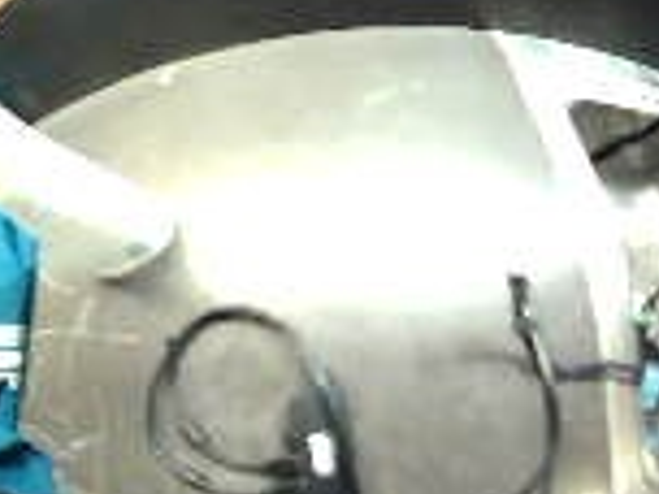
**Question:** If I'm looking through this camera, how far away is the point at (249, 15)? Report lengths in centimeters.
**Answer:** Looks like 35.3 cm.

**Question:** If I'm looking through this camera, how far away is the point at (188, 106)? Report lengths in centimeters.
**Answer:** Looks like 35.8 cm.

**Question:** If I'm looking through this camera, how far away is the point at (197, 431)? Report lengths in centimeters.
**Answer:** Looks like 23.7 cm.

